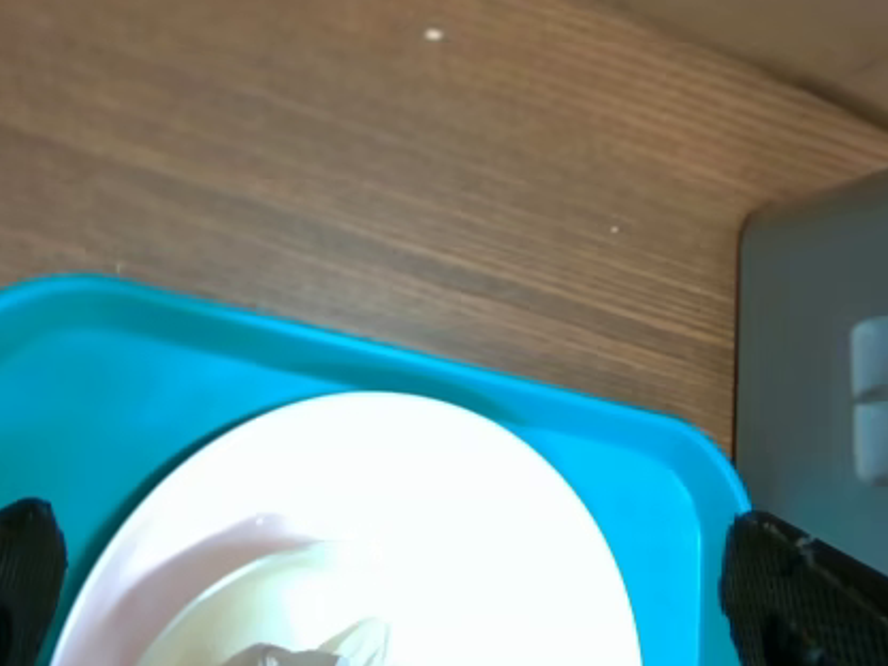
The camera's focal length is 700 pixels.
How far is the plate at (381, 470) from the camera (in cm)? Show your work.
Real span ≈ 15.7 cm
Edge pixels: (115, 534), (600, 532)
Span in pixels = sqrt((600 - 115)^2 + (534 - 532)^2) = 485 px
Distance = focal length * real span / span in pixels = 700 * 15.7 / 485 = 22.7 cm
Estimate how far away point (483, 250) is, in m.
0.285
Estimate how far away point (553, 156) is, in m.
0.309
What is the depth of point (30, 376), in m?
0.213
